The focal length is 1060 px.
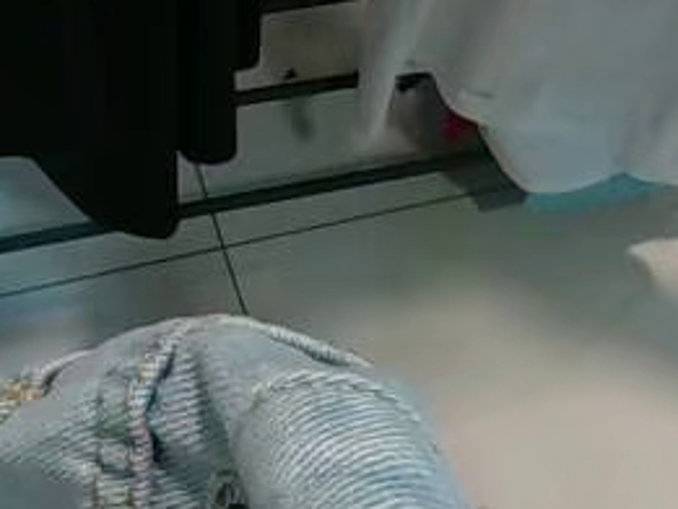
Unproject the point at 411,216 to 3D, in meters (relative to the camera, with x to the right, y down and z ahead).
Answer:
(0.072, -0.036, 1.119)

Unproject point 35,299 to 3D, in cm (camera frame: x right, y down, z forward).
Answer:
(-28.9, 4.3, 98.7)

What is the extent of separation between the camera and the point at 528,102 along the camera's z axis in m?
0.952

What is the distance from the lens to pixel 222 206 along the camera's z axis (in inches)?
41.65

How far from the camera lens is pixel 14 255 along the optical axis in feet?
3.287

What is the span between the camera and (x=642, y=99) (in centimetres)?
92.3

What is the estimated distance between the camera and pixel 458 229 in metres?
1.121

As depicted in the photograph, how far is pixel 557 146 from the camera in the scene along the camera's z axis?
97.3cm

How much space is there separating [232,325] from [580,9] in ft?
2.586

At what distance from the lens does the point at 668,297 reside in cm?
113.4

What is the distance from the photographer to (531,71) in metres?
0.928

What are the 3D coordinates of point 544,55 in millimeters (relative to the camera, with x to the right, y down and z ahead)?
(164, -158, 912)

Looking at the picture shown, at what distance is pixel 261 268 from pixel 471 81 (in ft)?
0.879

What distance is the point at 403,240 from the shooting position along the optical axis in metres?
1.104
